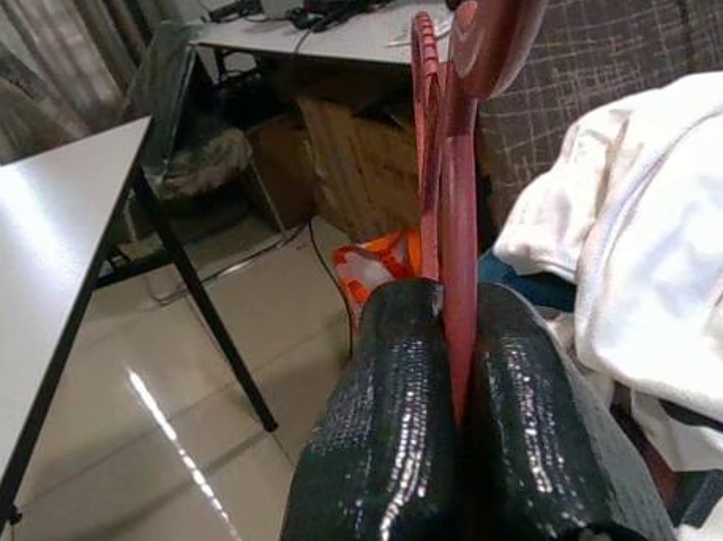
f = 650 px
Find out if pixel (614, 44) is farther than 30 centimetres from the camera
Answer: yep
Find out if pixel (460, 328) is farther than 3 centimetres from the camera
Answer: yep
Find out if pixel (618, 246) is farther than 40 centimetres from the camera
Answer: nope
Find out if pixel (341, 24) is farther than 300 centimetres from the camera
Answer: nope
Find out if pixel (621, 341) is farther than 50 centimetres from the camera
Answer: nope
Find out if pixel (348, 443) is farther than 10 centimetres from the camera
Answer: nope
